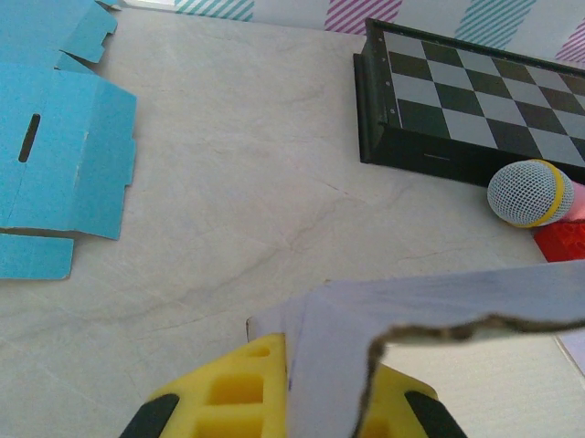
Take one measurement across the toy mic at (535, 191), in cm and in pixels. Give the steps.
Actual size ≈ 4.9 cm
Edges: (531, 160), (540, 226)
Size in pixels = sqrt((540 - 531)^2 + (226 - 160)^2) = 67 px
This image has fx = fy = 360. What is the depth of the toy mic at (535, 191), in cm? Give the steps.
Depth = focal length * actual size / size in pixels = 360 * 4.9 / 67 = 26.3 cm
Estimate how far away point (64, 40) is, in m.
0.282
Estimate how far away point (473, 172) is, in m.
0.299
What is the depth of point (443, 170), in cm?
30.0
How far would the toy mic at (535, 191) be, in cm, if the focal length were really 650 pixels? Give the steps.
Depth = focal length * actual size / size in pixels = 650 * 4.9 / 67 = 47.5 cm
